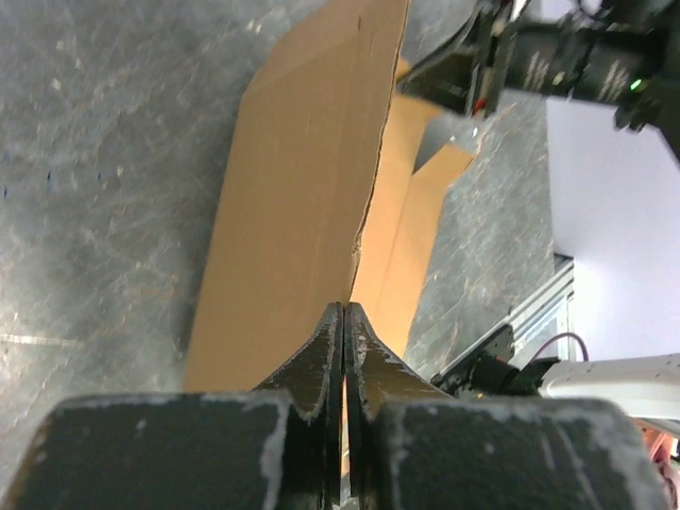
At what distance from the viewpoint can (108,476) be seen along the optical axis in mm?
31

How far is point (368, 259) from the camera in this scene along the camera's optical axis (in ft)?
1.416

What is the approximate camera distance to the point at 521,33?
0.325 m

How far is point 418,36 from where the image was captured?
0.476m

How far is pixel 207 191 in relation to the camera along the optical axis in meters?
0.367

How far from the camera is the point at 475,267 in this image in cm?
63.0

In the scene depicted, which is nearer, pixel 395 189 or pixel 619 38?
pixel 619 38

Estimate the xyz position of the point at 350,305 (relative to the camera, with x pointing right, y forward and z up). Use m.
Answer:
(0.001, 0.137, -0.017)

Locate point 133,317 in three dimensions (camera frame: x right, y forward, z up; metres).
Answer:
(-0.181, 0.350, -0.053)

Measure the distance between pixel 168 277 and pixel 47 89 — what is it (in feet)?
0.537

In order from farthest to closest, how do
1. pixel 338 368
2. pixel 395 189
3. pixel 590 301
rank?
pixel 590 301
pixel 395 189
pixel 338 368

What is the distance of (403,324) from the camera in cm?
49.6

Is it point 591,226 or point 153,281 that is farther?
point 591,226

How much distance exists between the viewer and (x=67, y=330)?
32.2 centimetres

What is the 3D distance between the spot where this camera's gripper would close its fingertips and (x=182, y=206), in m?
0.257

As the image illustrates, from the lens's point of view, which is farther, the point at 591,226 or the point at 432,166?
the point at 591,226

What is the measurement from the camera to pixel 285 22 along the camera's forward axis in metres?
0.379

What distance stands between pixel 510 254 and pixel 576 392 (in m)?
0.248

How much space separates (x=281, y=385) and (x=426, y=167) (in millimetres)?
389

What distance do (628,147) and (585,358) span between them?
0.464m

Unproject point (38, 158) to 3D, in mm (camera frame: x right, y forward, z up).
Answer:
(-219, 291, 68)

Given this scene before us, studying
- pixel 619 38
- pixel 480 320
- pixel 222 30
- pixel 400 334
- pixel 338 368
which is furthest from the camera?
pixel 480 320

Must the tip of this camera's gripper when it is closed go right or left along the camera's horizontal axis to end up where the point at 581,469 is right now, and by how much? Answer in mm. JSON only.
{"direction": "right", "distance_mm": 20}

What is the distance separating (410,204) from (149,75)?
26.7 centimetres

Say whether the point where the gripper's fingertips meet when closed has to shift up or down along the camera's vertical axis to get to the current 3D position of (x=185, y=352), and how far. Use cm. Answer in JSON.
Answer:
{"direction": "down", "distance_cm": 7.1}

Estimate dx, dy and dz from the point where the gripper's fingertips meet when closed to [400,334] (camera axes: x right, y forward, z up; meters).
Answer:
(0.066, 0.348, -0.076)

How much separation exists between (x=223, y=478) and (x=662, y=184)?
789 mm
